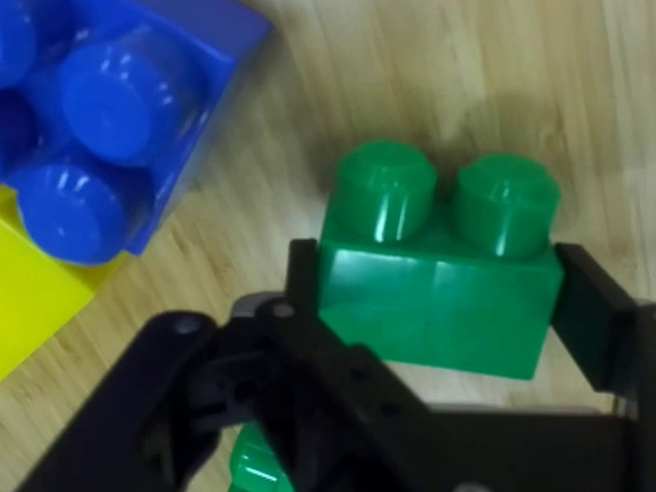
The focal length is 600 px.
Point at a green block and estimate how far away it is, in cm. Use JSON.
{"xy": [439, 273], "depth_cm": 14.9}
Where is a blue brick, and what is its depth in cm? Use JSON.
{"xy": [89, 45], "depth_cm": 11.5}
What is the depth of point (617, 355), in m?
0.130
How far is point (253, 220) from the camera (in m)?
0.193
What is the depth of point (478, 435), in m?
0.088
